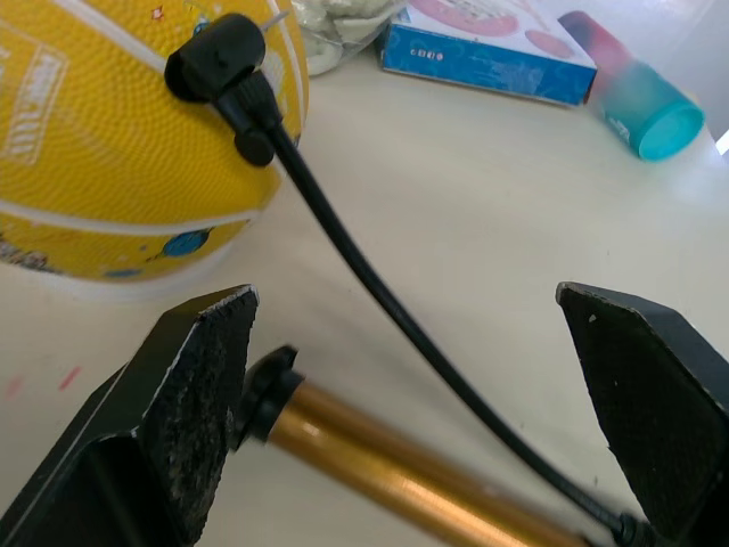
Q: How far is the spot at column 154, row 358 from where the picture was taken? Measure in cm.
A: 6.5 centimetres
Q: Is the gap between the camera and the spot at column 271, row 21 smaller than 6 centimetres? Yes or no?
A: no
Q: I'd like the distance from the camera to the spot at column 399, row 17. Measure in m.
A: 0.397 metres
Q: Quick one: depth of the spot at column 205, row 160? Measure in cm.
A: 14.5 centimetres
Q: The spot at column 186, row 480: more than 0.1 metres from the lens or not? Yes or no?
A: no
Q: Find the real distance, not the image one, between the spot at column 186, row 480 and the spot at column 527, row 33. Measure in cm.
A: 50.0 centimetres
